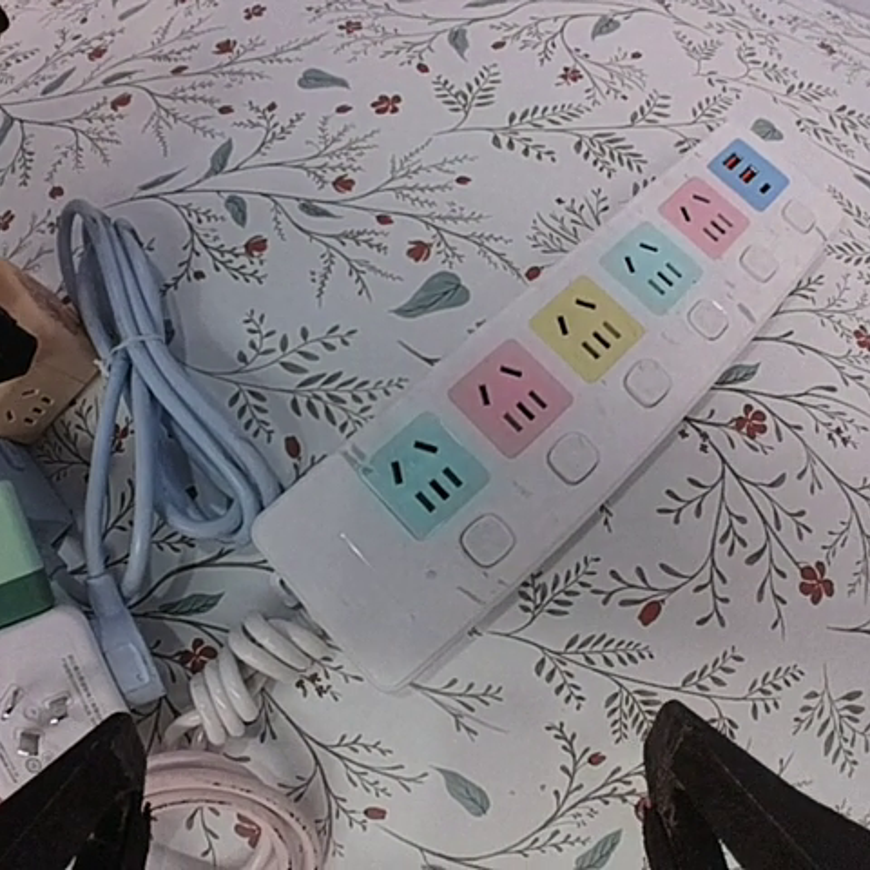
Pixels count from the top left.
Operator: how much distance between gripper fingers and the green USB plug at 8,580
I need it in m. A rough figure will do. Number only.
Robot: 0.14
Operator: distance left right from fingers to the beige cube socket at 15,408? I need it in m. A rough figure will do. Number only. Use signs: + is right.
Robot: -0.16
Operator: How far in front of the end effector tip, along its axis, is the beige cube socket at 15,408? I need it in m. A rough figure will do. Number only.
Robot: 0.15
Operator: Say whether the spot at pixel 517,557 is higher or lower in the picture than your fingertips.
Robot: higher
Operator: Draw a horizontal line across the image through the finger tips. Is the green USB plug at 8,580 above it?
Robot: yes
